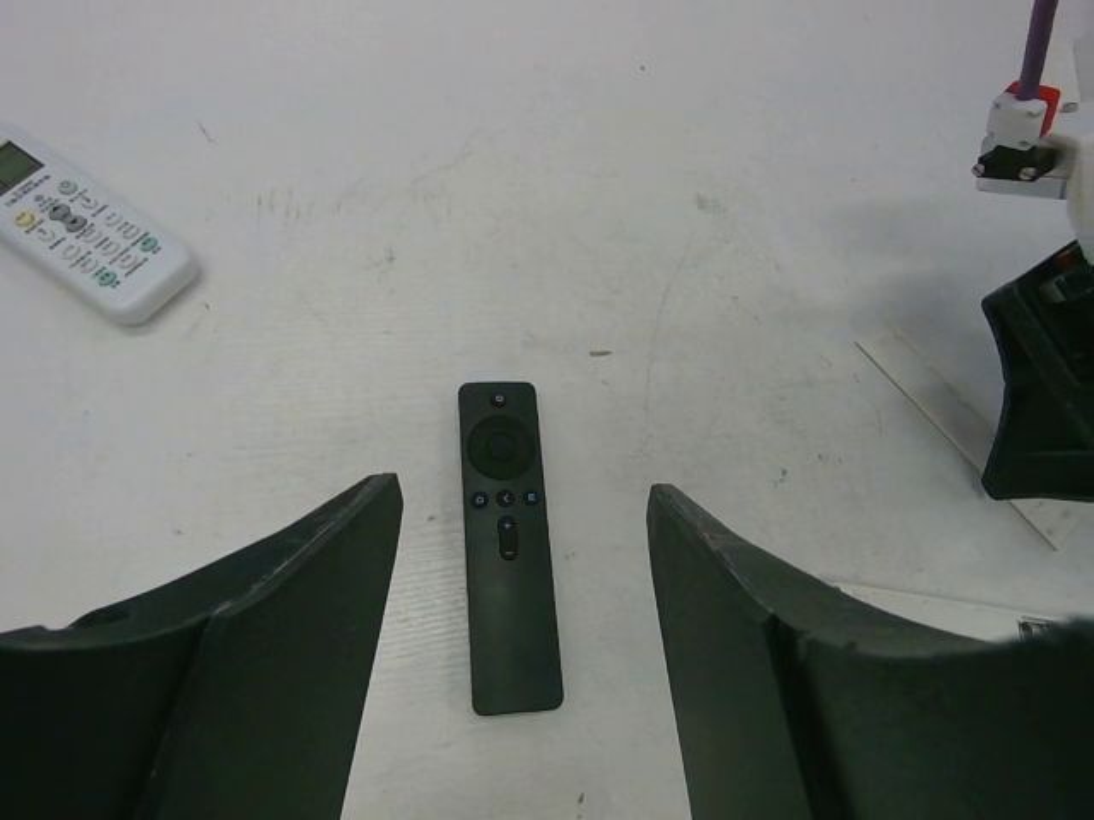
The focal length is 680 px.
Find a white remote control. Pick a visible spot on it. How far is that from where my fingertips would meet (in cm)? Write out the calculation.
Where the fingertips would meet: at (520, 495), depth: about 14.9 cm
White remote control: at (62, 221), depth: about 31.9 cm
Ahead = object depth - fingertip depth = 31.9 - 14.9 = 17.0 cm
Right of the fingertips: about -22.6 cm
Down from the fingertips: about -11.1 cm
Distance = sqrt(ahead^2 + right^2 + down^2) = sqrt(17.0^2 + (-22.6)^2 + (-11.1)^2) = 30.4 cm
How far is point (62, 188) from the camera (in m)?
0.325
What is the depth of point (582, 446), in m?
0.335
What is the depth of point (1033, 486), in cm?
31.5
